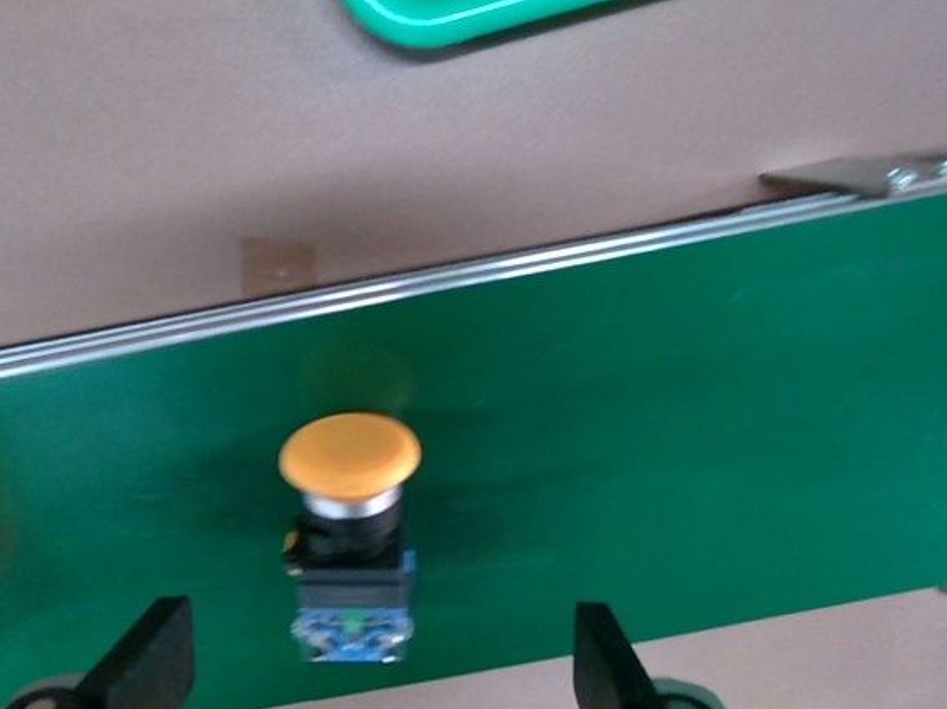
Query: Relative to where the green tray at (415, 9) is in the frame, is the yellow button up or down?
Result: down
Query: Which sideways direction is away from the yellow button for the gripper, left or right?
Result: right
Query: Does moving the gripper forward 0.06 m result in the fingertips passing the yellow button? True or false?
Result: true
